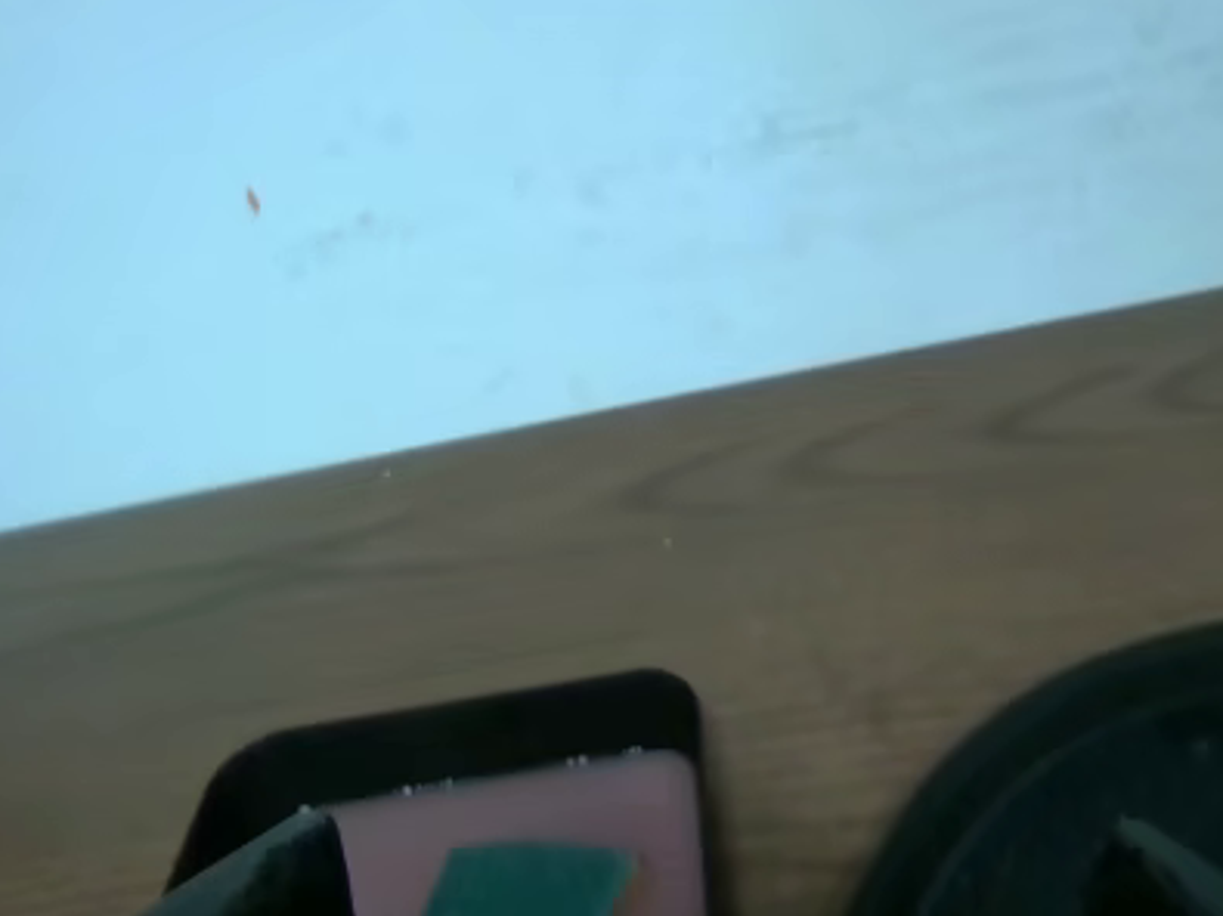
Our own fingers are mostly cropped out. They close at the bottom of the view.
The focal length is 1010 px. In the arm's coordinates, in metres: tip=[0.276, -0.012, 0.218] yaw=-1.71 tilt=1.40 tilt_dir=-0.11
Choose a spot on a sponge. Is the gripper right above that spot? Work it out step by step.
Sponge: pixel (521, 902)
Spot straight below the gripper: below the image
Gap right in the image ≈ -0.096 m
Gap up in the image ≈ 0.129 m
Image right, in the arm's axes = (cos(yaw), sin(yaw)) = (cos(-1.71), sin(-1.71)) = (-0.139, -0.990)
Image up, in the arm's axes = (-sin(yaw), cos(yaw)) = (0.990, -0.139)
Move = gap right · image right + gap up · image up = -0.096 · (-0.139, -0.990) + 0.129 · (0.990, -0.139) = (0.141, 0.077) m
Target = tip + move = (0.276, -0.012) + (0.141, 0.077) = (0.417, 0.065) m
Length of the move = √(0.141² + 0.077²) = 0.161 m
Lined up (within 0.02 m)? 0.161 ≥ 0.02, so no
